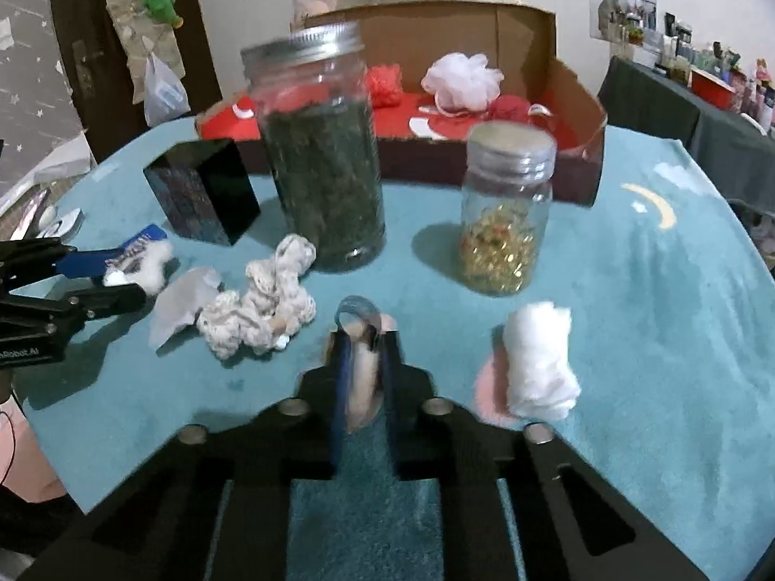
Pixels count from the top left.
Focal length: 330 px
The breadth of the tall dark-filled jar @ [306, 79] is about 53 millimeters.
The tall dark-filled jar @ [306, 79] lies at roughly 119 millimeters from the camera.
